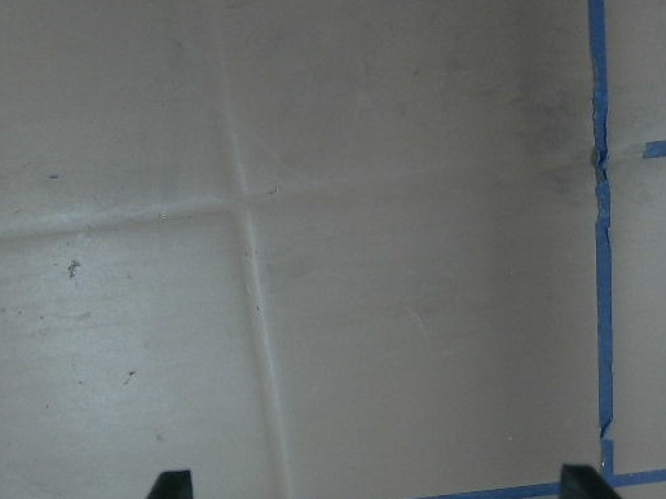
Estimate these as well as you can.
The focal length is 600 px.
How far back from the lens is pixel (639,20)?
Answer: 380 millimeters
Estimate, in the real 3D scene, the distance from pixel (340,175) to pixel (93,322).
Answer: 199 millimeters
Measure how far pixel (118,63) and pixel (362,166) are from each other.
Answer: 168 millimeters
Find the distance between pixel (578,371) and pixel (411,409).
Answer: 121 millimeters
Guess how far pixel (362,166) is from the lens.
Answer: 396 millimeters
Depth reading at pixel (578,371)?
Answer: 427 millimeters
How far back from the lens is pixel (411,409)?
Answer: 432 millimeters
